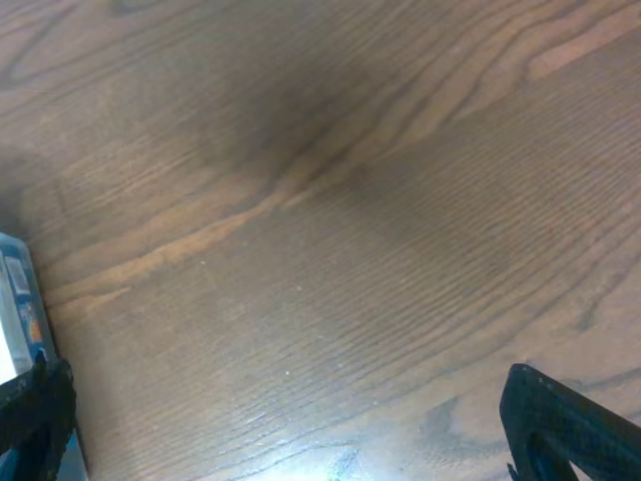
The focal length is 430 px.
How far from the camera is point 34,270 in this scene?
349mm

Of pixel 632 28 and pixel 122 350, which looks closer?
pixel 122 350

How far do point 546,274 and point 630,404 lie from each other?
9.8 cm

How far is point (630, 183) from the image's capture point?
333mm

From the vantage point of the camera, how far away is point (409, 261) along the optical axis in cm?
33.2

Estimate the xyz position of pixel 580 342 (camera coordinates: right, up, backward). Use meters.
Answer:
(0.179, -0.071, -0.314)

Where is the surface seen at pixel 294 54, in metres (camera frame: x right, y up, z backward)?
(-0.023, 0.162, -0.373)

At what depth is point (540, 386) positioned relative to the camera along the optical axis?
0.086 m

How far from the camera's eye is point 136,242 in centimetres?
34.8

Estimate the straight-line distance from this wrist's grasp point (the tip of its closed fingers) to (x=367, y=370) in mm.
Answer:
235

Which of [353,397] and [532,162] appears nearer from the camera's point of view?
[353,397]

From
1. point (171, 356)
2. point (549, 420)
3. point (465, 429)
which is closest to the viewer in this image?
point (549, 420)

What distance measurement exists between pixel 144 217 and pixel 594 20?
0.399m

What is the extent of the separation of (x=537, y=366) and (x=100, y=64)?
0.440m

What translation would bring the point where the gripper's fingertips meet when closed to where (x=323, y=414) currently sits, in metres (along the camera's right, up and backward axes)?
(0.009, -0.091, -0.219)

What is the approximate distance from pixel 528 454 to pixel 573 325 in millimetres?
265

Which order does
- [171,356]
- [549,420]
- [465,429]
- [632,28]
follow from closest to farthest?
[549,420] → [465,429] → [171,356] → [632,28]

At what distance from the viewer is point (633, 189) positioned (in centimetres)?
33.3

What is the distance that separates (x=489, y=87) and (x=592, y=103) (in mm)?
77

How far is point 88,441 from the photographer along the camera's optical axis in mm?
318

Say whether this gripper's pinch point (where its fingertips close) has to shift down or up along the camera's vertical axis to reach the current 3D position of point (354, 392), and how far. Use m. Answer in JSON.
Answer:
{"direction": "down", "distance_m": 0.075}

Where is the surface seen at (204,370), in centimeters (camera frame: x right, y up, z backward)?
(-8.8, -9.9, -32.4)

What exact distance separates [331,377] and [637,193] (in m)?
0.260

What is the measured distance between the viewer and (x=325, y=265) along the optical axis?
1.098ft

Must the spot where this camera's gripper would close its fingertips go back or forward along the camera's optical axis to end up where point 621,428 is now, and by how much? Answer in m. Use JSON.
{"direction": "back", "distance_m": 0.025}

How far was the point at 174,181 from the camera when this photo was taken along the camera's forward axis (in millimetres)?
357

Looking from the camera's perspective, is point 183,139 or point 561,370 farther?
point 183,139
